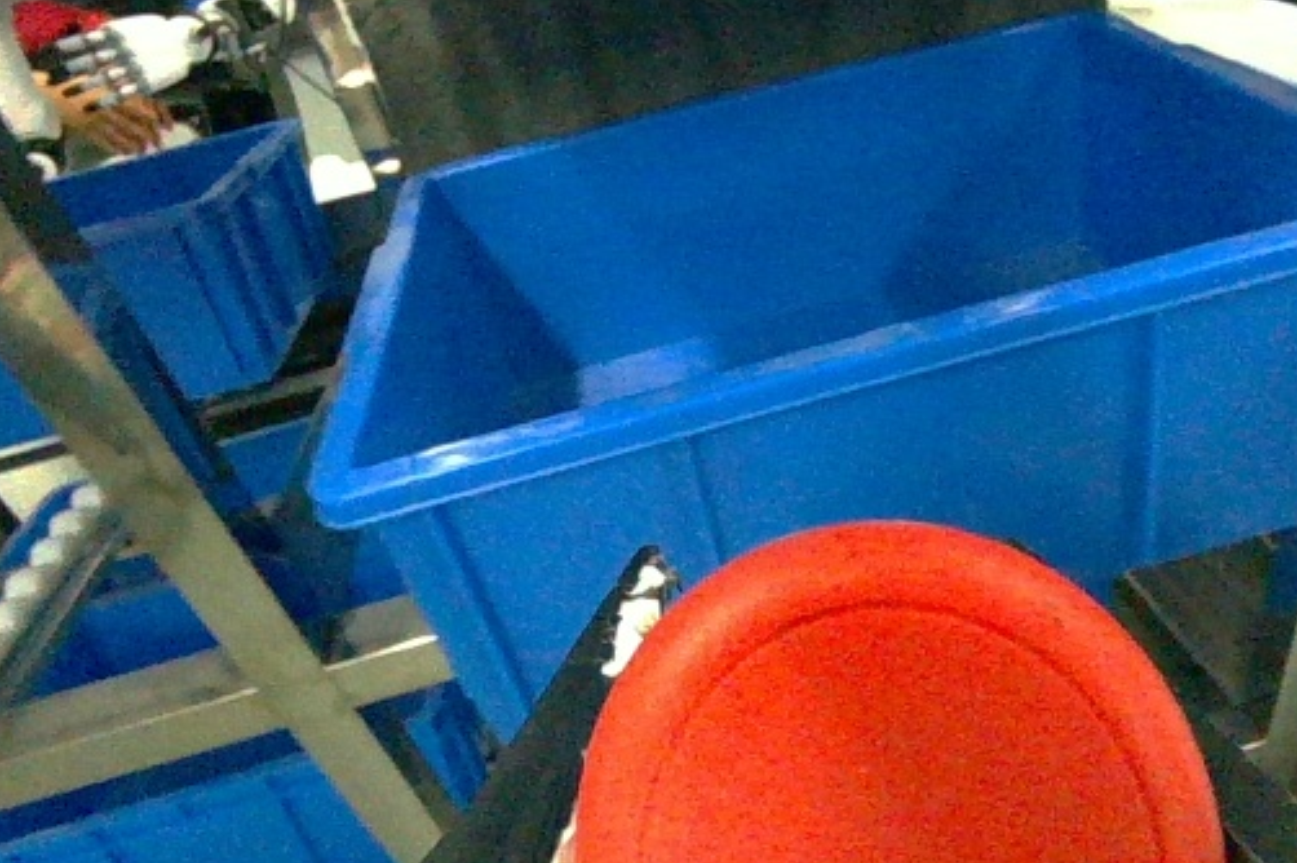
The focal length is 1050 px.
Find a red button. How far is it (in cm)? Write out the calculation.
Position in the image: (895, 745)
Edge pixels: (595, 731), (1192, 731)
Size in the image = 1192 − 595 = 597 px
Physical size ≈ 3.7 cm
Depth = focal length × physical size ÷ size in the image = 1050 × 3.7 ÷ 597 = 6.5 cm
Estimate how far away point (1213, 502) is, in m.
0.455
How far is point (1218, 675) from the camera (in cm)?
91.3
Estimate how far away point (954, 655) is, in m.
0.065
